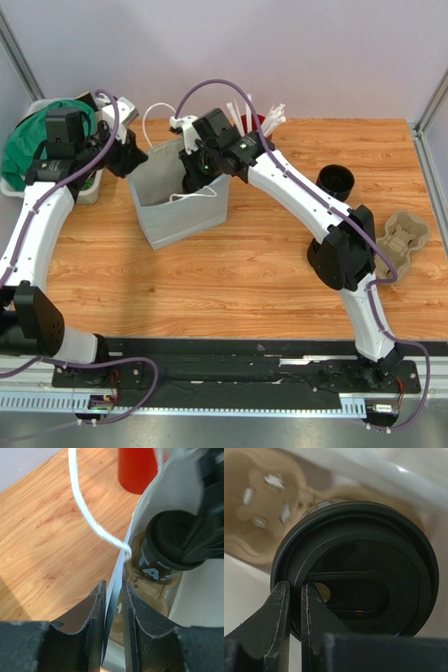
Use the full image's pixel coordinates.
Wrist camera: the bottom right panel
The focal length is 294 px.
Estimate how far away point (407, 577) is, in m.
0.143
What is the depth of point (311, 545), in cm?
14.2
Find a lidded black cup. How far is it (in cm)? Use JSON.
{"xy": [362, 562], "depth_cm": 14.4}
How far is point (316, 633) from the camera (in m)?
0.082
